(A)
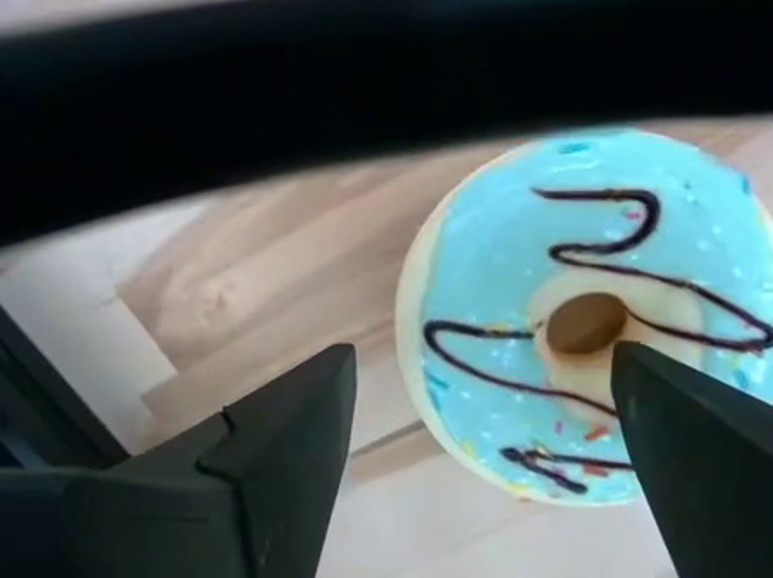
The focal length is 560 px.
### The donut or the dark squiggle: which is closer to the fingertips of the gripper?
The donut.

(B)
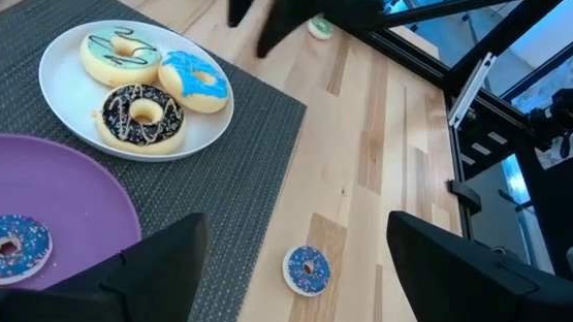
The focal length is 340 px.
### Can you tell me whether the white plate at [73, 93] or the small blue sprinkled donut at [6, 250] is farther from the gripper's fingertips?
The white plate.

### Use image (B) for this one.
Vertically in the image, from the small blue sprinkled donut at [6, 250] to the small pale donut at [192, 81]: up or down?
Up.

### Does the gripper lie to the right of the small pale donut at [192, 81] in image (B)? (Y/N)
Y.

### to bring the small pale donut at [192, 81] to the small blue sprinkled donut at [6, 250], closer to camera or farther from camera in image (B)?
Closer.

